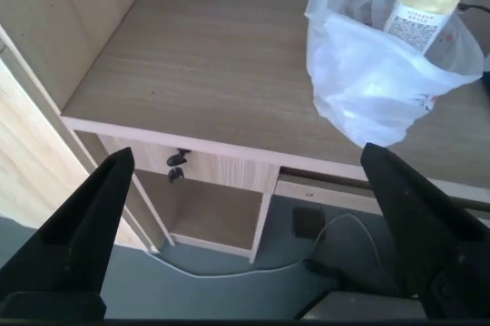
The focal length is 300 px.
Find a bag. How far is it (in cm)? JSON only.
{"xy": [373, 73], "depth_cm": 32.8}
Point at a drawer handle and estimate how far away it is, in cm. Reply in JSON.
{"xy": [176, 170], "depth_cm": 46.5}
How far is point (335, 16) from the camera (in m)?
0.353
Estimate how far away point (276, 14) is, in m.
0.548
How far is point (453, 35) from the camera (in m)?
0.449
